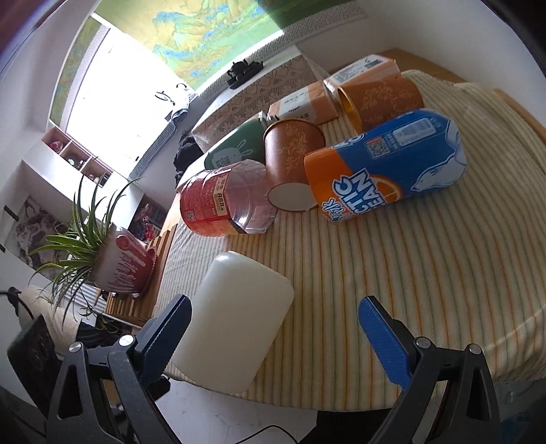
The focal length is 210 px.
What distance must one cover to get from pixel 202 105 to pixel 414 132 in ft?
5.961

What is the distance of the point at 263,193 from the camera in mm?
216

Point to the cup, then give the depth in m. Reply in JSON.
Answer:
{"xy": [292, 151], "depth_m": 0.190}

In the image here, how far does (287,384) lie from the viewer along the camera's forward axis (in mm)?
141

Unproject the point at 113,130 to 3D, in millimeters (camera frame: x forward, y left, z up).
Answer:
(1959, 2176, 1441)

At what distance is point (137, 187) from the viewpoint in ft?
7.169

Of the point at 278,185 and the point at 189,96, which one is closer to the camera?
the point at 278,185

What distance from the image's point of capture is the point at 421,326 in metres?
0.107

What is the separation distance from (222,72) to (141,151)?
1.623 metres

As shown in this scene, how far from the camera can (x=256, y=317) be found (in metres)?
0.144

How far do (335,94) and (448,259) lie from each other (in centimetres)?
25.2

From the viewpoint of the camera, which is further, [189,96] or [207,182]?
[189,96]

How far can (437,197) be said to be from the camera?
0.450 feet

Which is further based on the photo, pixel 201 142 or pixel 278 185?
pixel 201 142

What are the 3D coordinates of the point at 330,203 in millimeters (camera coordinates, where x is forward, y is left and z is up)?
(148, -40, 24)

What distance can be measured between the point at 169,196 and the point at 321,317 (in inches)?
103.86

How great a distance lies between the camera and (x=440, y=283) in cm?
11.1

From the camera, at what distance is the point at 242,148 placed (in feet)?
0.855
